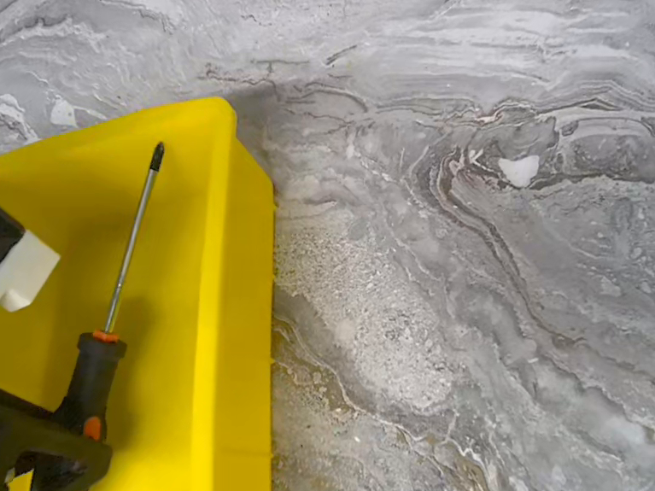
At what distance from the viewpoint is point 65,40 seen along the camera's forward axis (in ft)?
1.646

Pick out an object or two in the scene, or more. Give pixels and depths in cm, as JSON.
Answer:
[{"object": "bin", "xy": [236, 391], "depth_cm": 26.9}, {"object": "screwdriver", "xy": [96, 374], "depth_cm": 30.6}]

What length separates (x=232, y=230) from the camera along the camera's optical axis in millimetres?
286

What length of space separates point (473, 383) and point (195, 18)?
336 millimetres

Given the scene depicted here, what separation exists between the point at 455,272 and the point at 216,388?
137 mm

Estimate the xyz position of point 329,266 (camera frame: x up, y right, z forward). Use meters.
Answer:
(-0.012, 0.001, 0.334)

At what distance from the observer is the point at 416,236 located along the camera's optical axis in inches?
12.65

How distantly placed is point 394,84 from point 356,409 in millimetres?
189

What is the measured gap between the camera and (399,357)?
301 mm

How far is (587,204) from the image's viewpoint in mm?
292

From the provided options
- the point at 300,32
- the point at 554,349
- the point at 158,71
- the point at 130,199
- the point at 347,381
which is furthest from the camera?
the point at 158,71

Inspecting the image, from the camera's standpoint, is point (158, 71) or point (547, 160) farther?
point (158, 71)

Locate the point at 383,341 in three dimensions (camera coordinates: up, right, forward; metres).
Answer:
(-0.048, 0.030, 0.307)

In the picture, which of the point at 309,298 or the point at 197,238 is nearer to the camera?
the point at 309,298

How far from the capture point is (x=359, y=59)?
1.246ft

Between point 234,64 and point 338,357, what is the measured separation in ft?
0.727

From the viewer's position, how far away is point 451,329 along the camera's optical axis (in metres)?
0.296

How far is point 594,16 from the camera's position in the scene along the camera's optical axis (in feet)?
1.076
